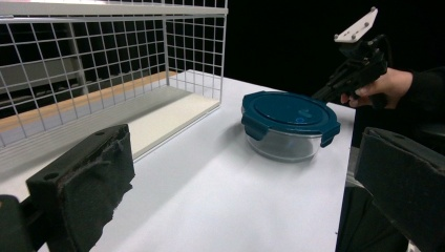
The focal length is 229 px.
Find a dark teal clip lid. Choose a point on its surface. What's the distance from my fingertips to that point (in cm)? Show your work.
Where the fingertips would meet: pixel (242, 141), depth ~ 11.4 cm
Dark teal clip lid: pixel (289, 113), depth ~ 35.4 cm
Ahead = object depth - fingertip depth = 35.4 - 11.4 = 24.0 cm
Right of the fingertips ~ 9.4 cm
Down from the fingertips ~ -2.8 cm
Straight-line distance = sqrt(ahead**2 + right**2 + down**2) = sqrt(24.0**2 + 9.4**2 + (-2.8)**2) = 25.9 cm
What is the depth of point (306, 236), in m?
0.239
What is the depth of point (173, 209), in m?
0.259
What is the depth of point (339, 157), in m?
0.369
